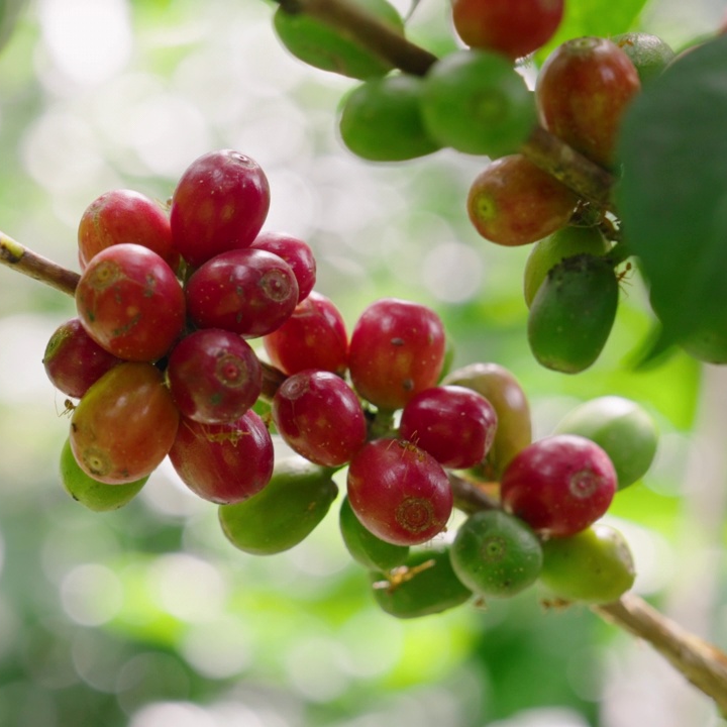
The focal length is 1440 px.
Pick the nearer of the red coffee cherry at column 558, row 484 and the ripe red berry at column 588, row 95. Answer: ripe red berry
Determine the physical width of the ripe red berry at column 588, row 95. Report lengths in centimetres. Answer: 1.4
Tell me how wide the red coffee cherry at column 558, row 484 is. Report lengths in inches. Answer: 0.5
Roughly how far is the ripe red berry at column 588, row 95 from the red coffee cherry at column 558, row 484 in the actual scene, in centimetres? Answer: 5.7
